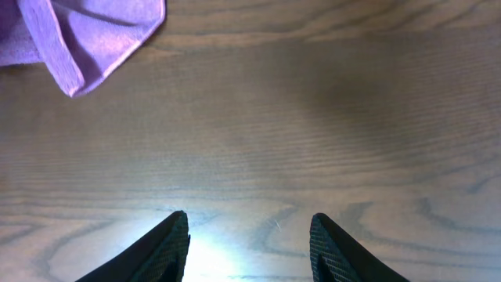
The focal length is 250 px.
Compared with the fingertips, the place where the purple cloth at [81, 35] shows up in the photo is higher.
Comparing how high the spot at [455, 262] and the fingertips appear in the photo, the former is lower.
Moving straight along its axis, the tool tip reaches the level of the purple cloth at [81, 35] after 0.230m.
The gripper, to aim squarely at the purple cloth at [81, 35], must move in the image up.
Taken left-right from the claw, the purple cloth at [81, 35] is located 0.188m left.
